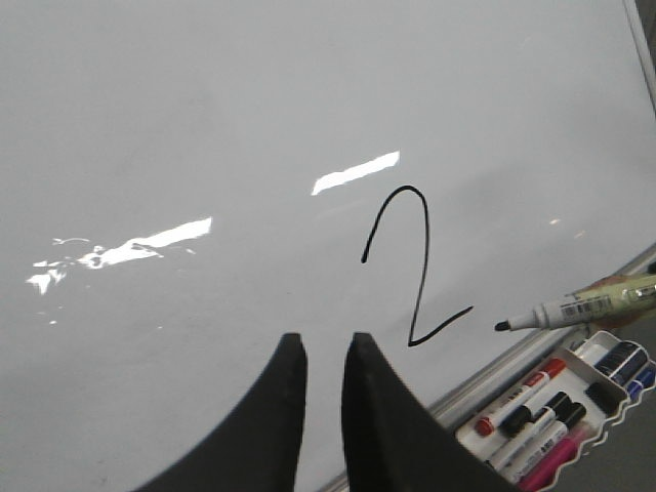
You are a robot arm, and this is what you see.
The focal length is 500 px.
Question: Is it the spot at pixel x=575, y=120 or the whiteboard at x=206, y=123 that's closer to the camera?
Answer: the whiteboard at x=206, y=123

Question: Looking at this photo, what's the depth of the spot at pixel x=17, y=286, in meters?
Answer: 0.221 meters

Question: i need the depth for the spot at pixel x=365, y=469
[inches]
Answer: 3.5 inches

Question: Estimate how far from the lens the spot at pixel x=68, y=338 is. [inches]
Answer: 9.0 inches

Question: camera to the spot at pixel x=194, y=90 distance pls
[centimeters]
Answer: 27.2 centimeters

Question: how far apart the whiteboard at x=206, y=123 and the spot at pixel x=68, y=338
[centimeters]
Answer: 12.6 centimeters

